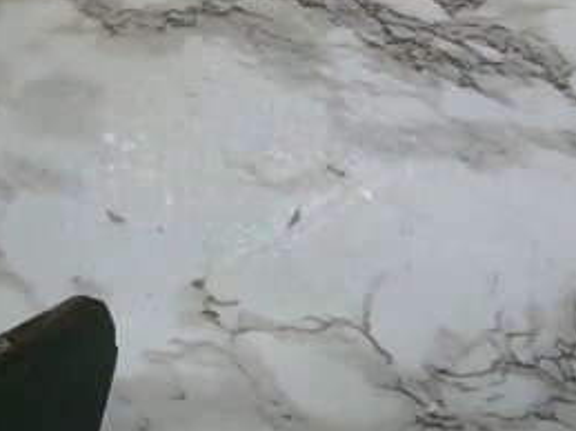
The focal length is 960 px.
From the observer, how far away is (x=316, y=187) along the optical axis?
1.000ft

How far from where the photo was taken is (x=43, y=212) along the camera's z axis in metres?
0.31

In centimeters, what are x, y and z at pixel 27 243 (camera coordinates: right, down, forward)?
(-7.8, 0.8, 31.4)

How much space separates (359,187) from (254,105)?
0.04 m

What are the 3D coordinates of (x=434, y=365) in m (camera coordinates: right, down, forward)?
(0.046, 0.047, 0.298)

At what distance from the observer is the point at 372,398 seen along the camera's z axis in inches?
11.78

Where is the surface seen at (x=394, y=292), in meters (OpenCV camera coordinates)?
(0.034, 0.024, 0.300)

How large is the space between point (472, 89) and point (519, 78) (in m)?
0.01

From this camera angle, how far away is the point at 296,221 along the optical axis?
305mm

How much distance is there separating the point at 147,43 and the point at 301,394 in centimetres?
12.0

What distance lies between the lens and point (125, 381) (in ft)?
1.01

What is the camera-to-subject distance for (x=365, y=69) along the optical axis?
0.30m

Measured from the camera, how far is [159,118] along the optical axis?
311 millimetres

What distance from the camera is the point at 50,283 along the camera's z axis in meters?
0.31

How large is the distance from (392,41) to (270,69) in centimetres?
4.0

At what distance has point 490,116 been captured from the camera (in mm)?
300

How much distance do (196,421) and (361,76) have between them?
11.8cm

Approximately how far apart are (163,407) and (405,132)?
0.11m
